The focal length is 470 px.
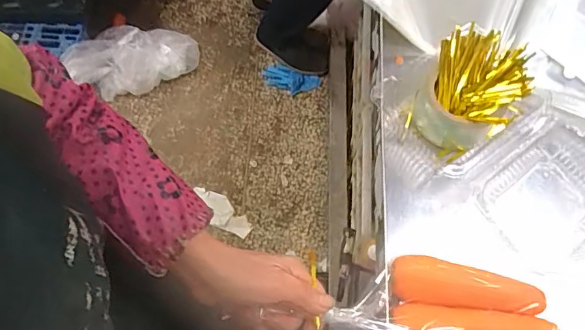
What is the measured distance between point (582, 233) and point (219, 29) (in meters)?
1.377

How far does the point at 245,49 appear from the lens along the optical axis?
63.77 inches

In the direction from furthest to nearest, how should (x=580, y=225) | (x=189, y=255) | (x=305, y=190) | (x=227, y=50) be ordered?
(x=227, y=50) → (x=305, y=190) → (x=580, y=225) → (x=189, y=255)

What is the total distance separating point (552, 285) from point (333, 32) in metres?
1.181

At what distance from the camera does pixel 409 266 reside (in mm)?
482

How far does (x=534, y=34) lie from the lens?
60.6 cm

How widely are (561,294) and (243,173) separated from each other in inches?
41.73

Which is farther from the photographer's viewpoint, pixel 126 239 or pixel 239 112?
pixel 239 112

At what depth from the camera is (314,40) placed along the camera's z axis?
1578 millimetres

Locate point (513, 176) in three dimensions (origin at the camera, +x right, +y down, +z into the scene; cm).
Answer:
(25.5, 1.3, 54.1)

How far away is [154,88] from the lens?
5.118ft

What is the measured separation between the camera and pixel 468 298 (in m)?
0.467

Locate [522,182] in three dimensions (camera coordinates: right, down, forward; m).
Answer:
(0.269, 0.021, 0.548)

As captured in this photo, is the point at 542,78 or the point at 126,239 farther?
the point at 542,78

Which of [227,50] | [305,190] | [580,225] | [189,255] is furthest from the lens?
[227,50]

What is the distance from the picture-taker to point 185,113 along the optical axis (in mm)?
1530

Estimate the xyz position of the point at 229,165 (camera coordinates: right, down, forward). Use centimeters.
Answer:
(-19.4, 0.4, 147.1)

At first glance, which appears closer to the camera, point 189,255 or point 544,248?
point 189,255

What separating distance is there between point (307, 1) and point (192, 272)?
1.219 meters

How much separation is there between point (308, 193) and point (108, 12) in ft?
2.778

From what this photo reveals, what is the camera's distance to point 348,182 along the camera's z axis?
4.485 feet

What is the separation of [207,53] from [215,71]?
0.271ft

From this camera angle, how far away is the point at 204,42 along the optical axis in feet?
5.396
